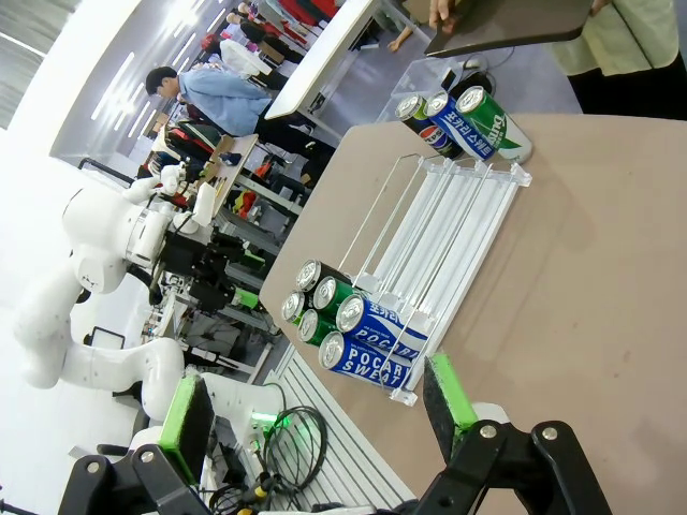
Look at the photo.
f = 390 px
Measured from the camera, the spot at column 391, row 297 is 2.1 feet away.
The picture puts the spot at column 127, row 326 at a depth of 8.8 feet.
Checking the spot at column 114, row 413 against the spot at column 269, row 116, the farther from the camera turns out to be the spot at column 114, row 413.
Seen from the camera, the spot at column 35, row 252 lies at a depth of 9.9 feet.
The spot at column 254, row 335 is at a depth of 10.6 feet.
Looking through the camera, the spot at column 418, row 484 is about 1.5 feet away.
